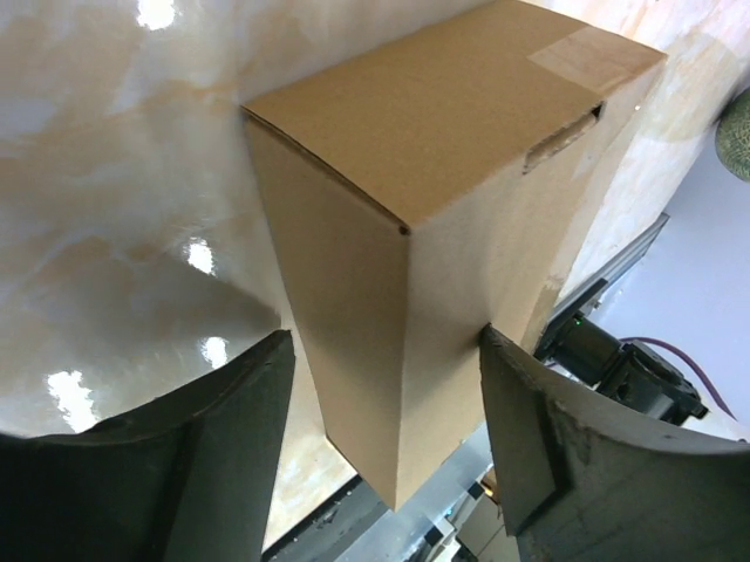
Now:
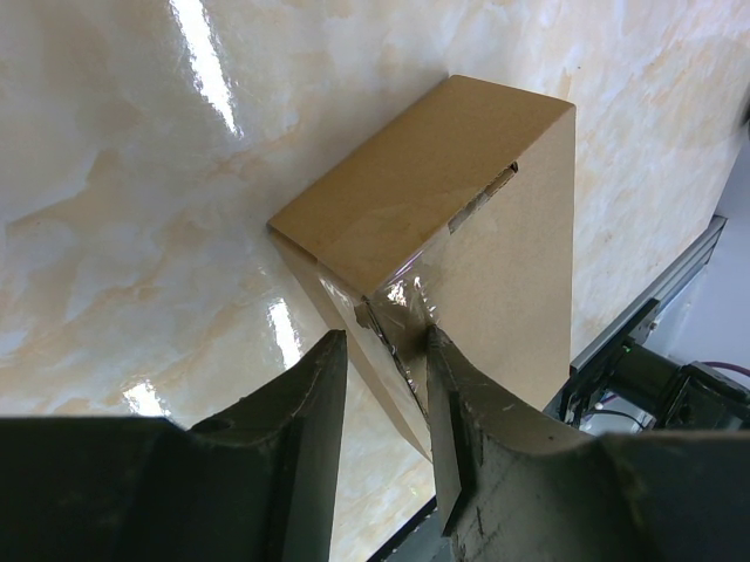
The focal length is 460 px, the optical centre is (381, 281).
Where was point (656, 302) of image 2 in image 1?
[605, 283]
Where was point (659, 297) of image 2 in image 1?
[607, 279]
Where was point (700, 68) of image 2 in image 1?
[716, 50]
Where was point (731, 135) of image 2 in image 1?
[704, 131]
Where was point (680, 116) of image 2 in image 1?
[686, 97]
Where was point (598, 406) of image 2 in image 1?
hidden
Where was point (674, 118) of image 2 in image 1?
[682, 97]
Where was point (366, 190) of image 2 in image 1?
[500, 49]
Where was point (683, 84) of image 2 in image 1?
[701, 63]
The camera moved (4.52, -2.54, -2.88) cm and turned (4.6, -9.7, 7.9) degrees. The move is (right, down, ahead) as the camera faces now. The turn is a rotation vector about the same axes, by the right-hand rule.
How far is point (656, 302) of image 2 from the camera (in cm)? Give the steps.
Same point in image 1: (605, 283)
Lens distortion: small
Without the rotation = (605, 283) rotated by (-4.6, 9.7, -7.9) degrees = (712, 282)
Disparity in x = 712 - 656 = 56 px
Pixels from centre = 712 - 381 = 331 px
Depth = (focal length × move right - pixels from centre × move ahead) / disparity = (460 × 4.52 - 331 × (-2.88)) / 56 = (2079.2 - (-953.28)) / 56 = 3032.48 / 56 = 54.2 cm
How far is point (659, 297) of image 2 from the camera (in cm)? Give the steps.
Same point in image 1: (607, 279)
Lens distortion: small
Without the rotation = (607, 279) rotated by (-4.6, 9.7, -7.9) degrees = (713, 278)
Disparity in x = 713 - 659 = 54 px
Pixels from centre = 713 - 381 = 332 px
Depth = (focal length × move right - pixels from centre × move ahead) / disparity = (460 × 4.52 - 332 × (-2.88)) / 54 = (2079.2 - (-956.16)) / 54 = 3035.36 / 54 = 56.2 cm
